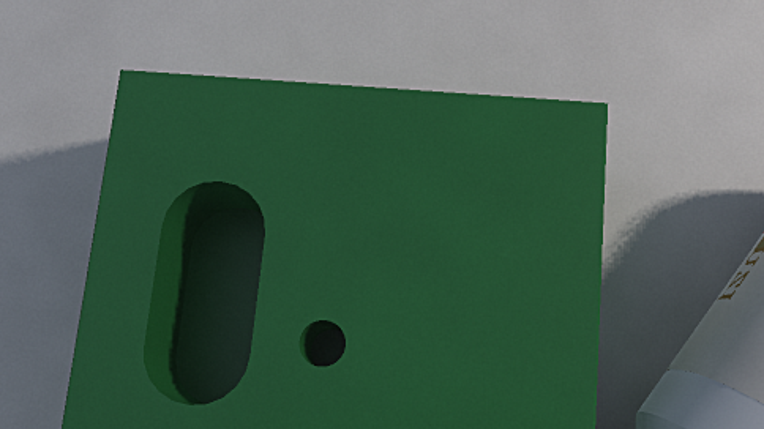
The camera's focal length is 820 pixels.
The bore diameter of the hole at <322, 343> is 1.0cm.
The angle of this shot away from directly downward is 14 deg.
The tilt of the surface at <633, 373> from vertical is 90 deg.
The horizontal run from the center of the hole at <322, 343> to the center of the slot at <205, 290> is 2.7cm.
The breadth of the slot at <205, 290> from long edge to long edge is 2.2cm.
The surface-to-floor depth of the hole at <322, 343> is 1.9cm.
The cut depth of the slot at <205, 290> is 2.3cm.
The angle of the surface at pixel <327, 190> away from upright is 90 deg.
